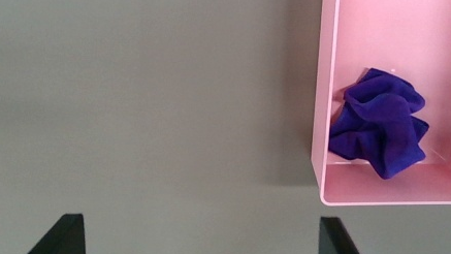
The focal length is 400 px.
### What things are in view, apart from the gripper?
A pink bin, a purple cloth and a grey surface.

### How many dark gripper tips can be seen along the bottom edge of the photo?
Two dark gripper tips can be seen.

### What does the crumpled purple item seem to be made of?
It seems to be made of soft fabric.

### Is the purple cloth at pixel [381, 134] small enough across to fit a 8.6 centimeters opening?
no

